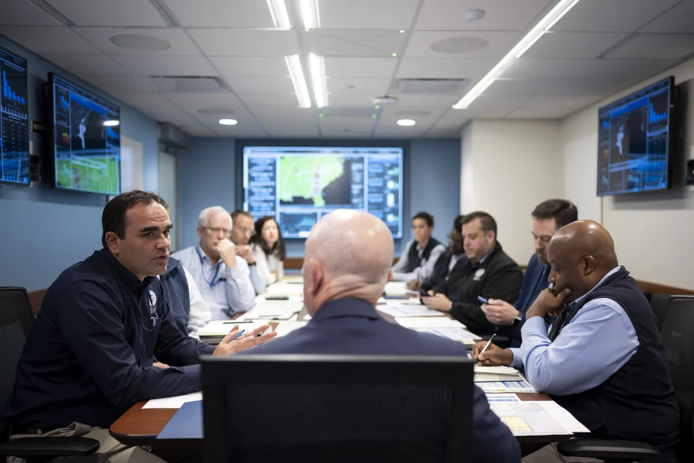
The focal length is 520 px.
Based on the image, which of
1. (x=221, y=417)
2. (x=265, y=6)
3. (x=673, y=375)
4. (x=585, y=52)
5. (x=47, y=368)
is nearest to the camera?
(x=221, y=417)

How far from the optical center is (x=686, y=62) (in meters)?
4.18

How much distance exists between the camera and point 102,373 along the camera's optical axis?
61.7 inches

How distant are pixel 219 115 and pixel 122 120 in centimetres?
115

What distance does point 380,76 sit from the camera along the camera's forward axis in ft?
15.4

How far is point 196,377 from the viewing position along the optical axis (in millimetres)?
1640

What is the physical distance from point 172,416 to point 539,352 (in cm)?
116

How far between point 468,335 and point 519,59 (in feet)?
8.64

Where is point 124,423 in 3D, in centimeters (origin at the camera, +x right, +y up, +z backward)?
(-60, -52, -140)

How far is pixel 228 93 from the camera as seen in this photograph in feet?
17.4

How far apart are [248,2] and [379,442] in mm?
2912

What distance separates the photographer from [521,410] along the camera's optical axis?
152 centimetres

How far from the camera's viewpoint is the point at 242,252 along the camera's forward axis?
14.9 ft

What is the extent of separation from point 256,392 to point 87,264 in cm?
123

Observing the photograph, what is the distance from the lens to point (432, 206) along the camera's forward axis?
816cm

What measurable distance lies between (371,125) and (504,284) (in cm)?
406

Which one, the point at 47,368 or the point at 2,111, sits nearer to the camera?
the point at 47,368

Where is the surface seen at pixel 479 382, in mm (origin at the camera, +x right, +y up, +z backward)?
(453, -517, -1770)

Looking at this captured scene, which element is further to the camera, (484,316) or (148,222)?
(484,316)

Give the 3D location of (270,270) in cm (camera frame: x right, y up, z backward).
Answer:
(-86, -44, -581)

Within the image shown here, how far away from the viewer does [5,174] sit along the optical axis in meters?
3.52

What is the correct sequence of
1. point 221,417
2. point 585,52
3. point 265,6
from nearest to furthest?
point 221,417, point 265,6, point 585,52

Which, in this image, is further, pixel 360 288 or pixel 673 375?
pixel 673 375
